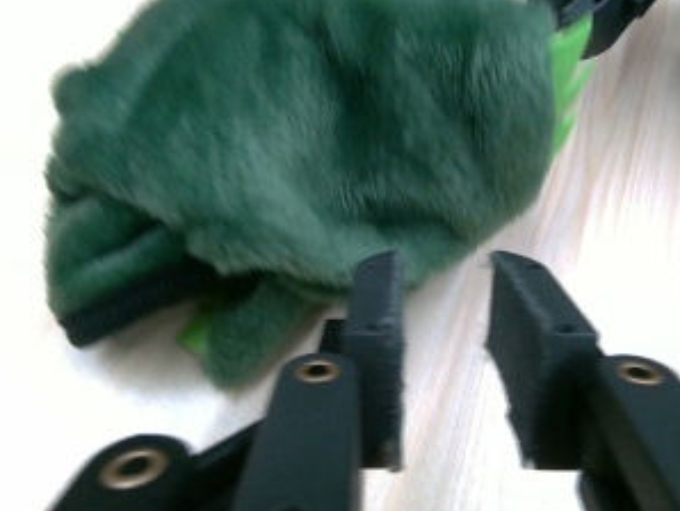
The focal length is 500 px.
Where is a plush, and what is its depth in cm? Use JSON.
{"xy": [304, 131], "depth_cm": 13.5}
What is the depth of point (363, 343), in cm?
7.7
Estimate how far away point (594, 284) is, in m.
0.188
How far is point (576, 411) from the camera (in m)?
0.080
